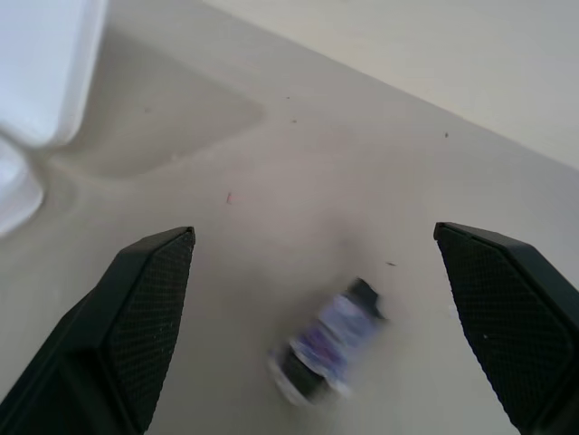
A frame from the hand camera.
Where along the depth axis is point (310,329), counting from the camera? 5.4 in
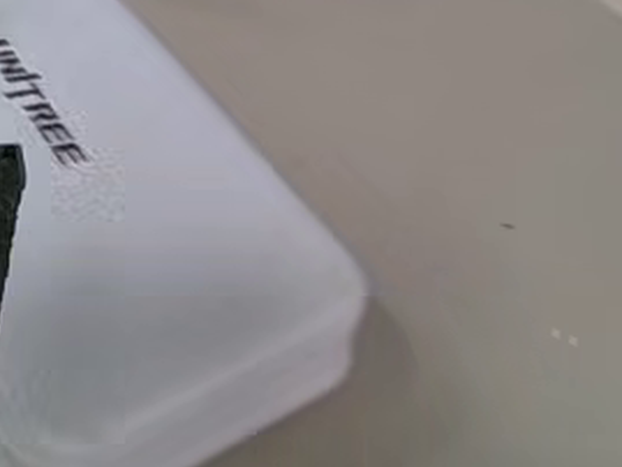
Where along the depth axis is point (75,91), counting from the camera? 8.9 in
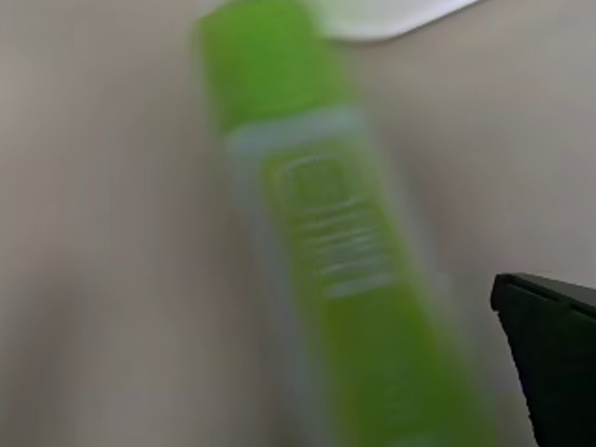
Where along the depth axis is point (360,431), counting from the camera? 4.0 in
